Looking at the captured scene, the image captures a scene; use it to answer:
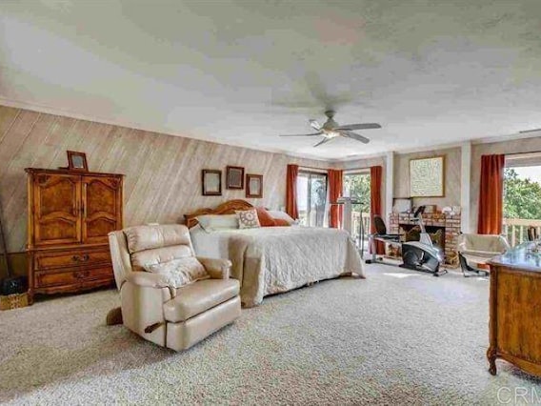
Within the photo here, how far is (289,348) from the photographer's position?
101 inches

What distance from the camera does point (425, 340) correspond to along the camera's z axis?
2703 millimetres

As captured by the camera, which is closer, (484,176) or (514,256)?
(514,256)

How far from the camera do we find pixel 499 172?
17.6 feet

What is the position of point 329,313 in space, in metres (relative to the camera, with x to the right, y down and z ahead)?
(0.66, 1.24, 3.42)

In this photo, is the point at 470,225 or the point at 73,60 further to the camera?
the point at 470,225

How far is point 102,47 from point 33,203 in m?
2.19

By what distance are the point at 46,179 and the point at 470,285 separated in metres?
5.92

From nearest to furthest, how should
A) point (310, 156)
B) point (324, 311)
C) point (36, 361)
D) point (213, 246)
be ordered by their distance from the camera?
1. point (36, 361)
2. point (324, 311)
3. point (213, 246)
4. point (310, 156)

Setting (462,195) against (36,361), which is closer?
(36,361)

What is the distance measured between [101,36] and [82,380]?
246cm

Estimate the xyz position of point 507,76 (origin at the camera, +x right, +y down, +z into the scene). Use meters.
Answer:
(2.25, -1.20, 2.86)

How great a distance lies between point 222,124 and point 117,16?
2.82m

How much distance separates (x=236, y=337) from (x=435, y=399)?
1605 millimetres

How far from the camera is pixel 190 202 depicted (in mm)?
5527

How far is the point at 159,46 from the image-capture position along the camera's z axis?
2418 millimetres

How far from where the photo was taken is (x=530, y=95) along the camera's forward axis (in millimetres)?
3349

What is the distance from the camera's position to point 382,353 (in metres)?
2.48

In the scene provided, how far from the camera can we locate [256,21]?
2066 mm

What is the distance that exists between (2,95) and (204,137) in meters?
2.81

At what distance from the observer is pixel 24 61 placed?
272 centimetres

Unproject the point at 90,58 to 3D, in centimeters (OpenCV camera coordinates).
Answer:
(-155, -124, 264)

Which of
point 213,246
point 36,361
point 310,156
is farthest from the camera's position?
point 310,156
